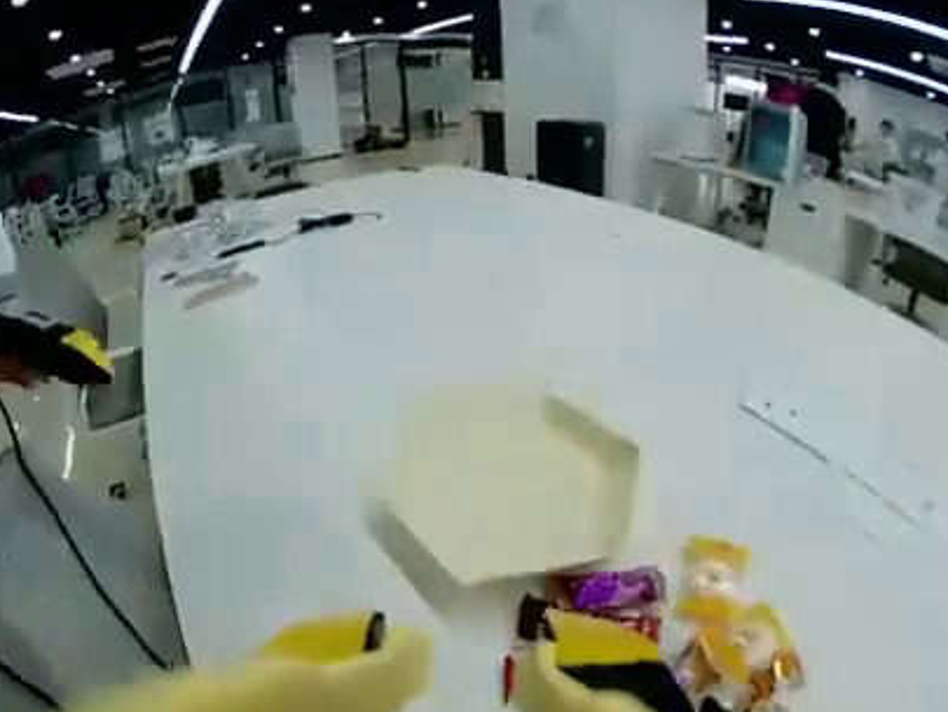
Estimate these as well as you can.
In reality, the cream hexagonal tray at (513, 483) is 19 centimetres wide.
